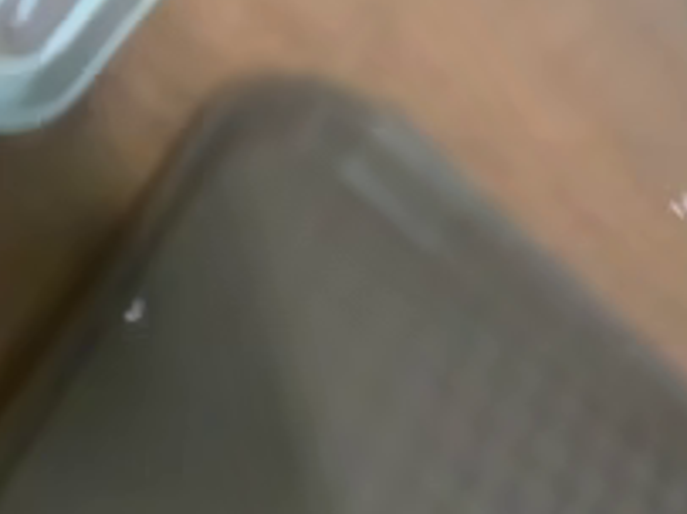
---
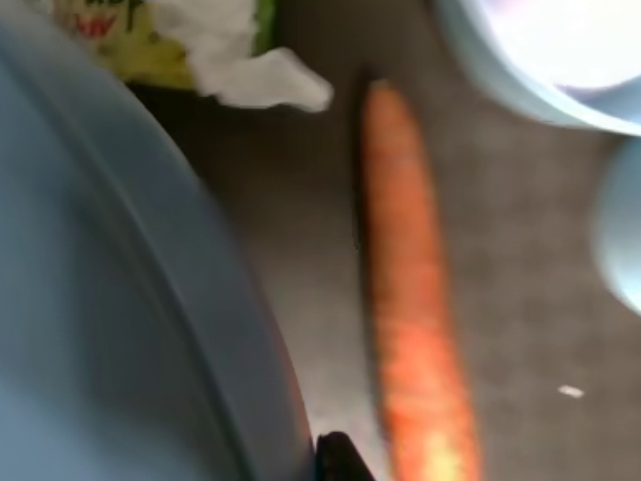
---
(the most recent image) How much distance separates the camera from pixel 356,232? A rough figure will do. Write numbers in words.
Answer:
Eighteen centimetres
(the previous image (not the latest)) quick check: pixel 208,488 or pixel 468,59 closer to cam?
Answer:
Pixel 208,488
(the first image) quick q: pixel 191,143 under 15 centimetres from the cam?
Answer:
No
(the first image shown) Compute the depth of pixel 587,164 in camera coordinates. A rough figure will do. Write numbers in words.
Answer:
Forty-one centimetres
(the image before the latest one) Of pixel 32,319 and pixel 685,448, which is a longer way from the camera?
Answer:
Pixel 685,448
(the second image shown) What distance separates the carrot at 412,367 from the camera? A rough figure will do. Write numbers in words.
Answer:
Sixteen centimetres
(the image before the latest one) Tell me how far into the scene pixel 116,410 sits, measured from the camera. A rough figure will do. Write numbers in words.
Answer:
Twenty-seven centimetres
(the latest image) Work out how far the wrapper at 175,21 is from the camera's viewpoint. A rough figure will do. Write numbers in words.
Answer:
Sixteen centimetres
